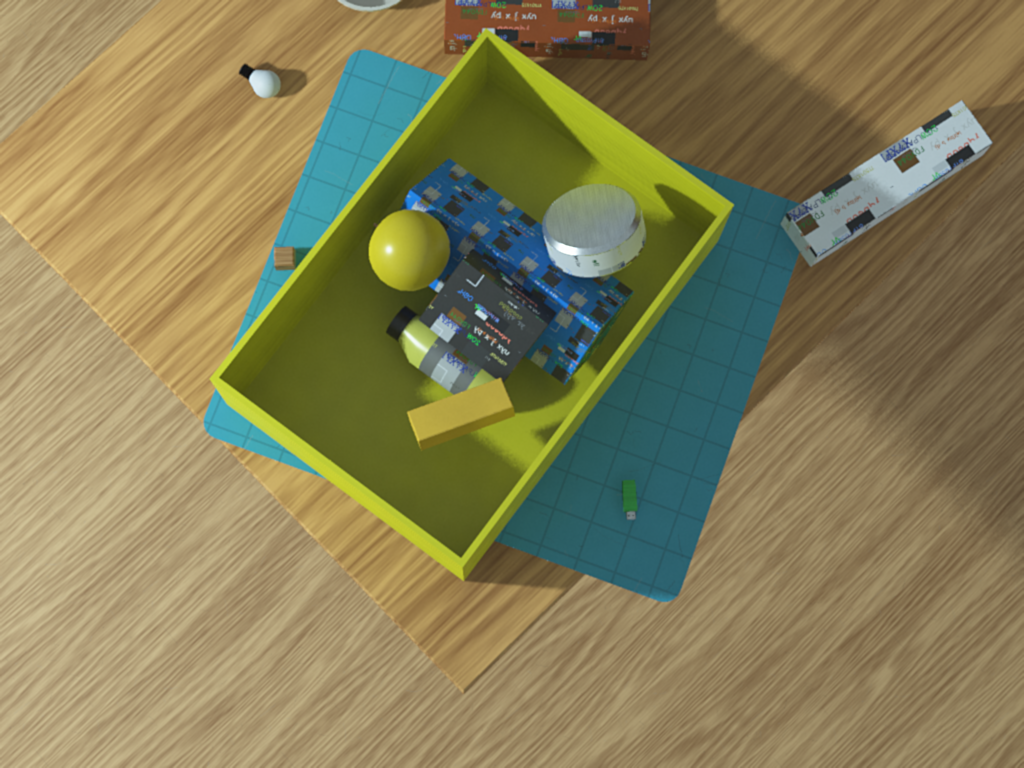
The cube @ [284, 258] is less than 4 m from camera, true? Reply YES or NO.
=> YES
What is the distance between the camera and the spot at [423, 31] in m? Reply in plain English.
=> That's 1.87 m.
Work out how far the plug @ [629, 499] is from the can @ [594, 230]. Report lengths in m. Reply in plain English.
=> About 0.24 m apart.
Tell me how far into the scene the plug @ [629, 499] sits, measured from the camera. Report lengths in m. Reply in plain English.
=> It's about 1.78 m away.
